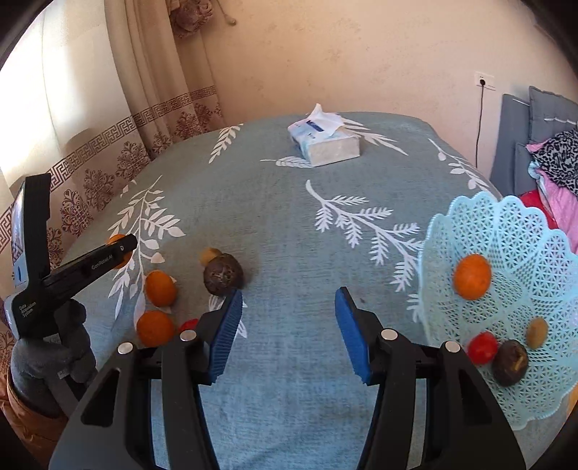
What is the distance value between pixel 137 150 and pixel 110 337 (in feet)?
1.888

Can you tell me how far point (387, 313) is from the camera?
16.4cm

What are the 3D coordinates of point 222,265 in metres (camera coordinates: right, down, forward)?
(-0.060, 0.027, 0.201)

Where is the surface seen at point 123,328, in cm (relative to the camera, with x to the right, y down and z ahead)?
(-18.8, 10.4, 18.9)

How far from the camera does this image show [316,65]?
830 millimetres

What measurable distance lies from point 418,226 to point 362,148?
213mm

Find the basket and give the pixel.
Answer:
(506, 231)

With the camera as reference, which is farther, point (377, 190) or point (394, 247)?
point (377, 190)

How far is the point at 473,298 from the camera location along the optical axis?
0.134 meters

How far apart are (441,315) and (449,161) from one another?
12.33 inches

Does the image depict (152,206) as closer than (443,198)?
No

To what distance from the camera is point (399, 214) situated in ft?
0.799

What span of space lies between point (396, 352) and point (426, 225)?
0.209 meters

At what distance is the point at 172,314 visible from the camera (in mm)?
199

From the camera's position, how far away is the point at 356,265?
0.206 m

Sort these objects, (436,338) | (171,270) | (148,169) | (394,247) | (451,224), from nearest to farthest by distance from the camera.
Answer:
(436,338)
(451,224)
(394,247)
(171,270)
(148,169)

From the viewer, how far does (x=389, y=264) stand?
198 millimetres

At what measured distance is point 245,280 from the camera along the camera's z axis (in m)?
0.218
